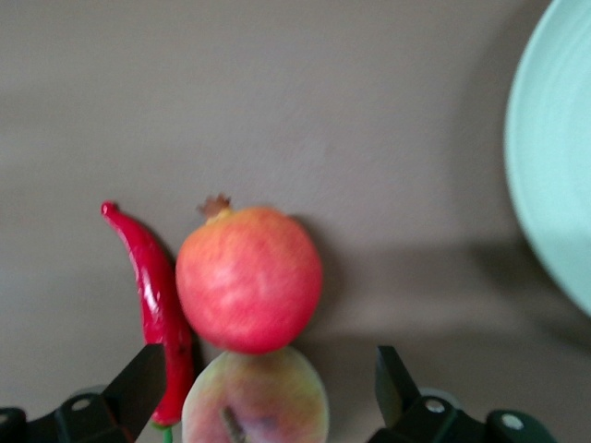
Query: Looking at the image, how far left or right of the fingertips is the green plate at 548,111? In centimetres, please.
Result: right by 13.8 centimetres
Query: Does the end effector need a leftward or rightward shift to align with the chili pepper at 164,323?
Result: left
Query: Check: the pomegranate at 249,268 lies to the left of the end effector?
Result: yes
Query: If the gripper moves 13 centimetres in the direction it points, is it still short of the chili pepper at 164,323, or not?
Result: no
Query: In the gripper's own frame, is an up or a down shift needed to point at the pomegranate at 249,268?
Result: up
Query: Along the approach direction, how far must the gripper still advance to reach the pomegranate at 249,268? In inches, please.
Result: approximately 0.4 inches
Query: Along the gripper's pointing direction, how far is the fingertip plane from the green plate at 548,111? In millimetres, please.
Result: approximately 28 millimetres
